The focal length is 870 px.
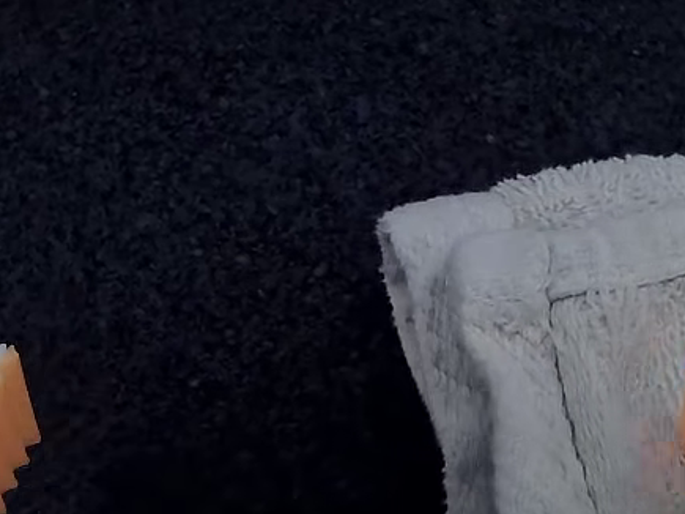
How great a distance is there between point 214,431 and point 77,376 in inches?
1.05

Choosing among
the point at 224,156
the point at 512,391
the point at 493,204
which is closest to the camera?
the point at 512,391

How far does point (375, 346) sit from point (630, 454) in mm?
52

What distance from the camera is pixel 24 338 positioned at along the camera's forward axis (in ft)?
0.484

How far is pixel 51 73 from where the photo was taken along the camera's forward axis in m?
0.163

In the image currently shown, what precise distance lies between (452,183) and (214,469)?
67 millimetres

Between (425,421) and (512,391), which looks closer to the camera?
(512,391)

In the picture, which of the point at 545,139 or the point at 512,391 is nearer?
the point at 512,391

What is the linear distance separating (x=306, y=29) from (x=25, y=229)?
6.7 centimetres

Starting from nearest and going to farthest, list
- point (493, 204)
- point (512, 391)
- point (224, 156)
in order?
point (512, 391) → point (493, 204) → point (224, 156)

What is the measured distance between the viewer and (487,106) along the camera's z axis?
16.3 centimetres

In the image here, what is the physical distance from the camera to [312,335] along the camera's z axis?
0.491 feet

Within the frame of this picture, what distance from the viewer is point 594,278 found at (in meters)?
0.129

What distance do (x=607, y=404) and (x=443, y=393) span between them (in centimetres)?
2.4

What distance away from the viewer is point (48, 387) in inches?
5.72

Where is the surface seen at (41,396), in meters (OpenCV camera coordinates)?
(-0.054, 0.025, 0.145)

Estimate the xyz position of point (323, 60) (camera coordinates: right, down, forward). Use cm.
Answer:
(-0.4, -3.8, 16.5)

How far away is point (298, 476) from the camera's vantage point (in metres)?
0.143

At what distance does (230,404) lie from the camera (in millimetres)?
146

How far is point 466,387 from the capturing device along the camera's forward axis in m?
0.121

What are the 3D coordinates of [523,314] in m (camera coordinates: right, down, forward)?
(0.027, 0.009, 0.126)

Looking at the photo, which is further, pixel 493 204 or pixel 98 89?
pixel 98 89
